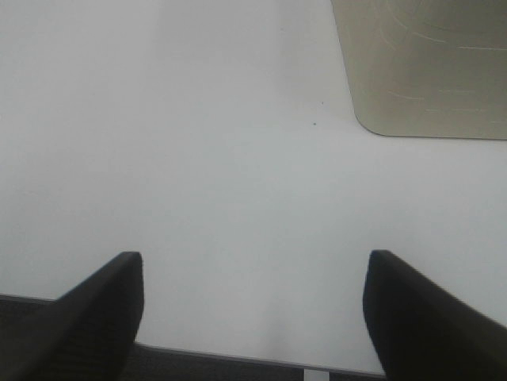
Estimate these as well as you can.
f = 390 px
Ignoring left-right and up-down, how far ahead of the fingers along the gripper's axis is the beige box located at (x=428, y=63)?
0.244m
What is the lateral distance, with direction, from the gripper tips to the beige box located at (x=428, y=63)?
0.152m to the right
